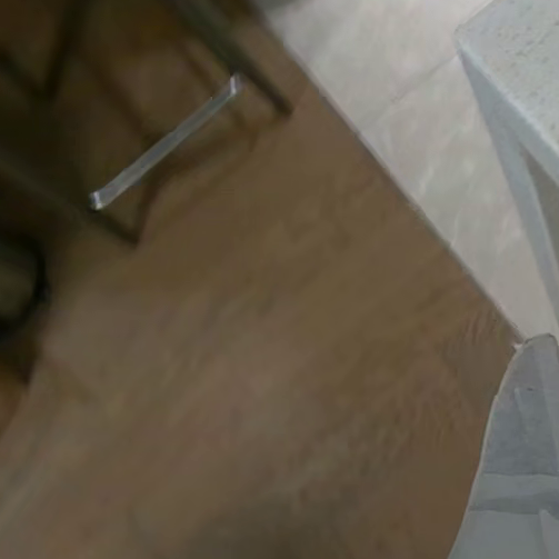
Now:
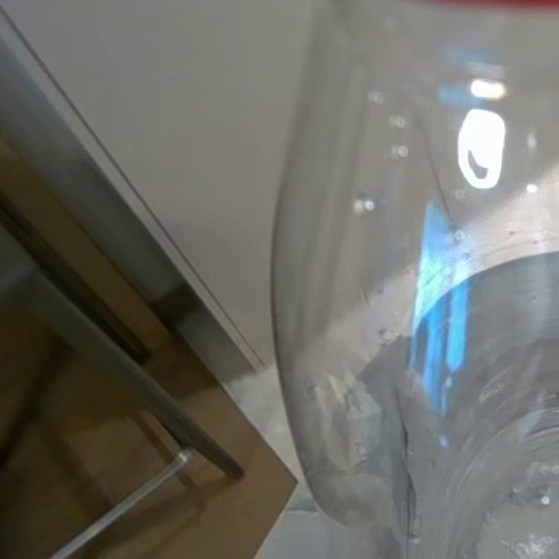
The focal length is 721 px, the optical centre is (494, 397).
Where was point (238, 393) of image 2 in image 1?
[280, 30]
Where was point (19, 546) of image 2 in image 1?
[85, 174]
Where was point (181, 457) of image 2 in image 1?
[231, 86]
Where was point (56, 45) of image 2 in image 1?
out of view
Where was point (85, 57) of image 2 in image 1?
out of view
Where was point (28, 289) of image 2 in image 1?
out of view
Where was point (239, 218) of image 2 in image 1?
out of view
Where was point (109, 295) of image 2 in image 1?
out of view
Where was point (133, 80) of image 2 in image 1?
out of view
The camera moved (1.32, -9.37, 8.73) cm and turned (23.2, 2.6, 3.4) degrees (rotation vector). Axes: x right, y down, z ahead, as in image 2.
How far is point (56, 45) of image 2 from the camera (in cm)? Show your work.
In image 1: out of view, so can't triangulate
Estimated depth ~ 96.3 cm
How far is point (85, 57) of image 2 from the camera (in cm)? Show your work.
In image 1: out of view, so can't triangulate
Estimated depth ~ 99.0 cm
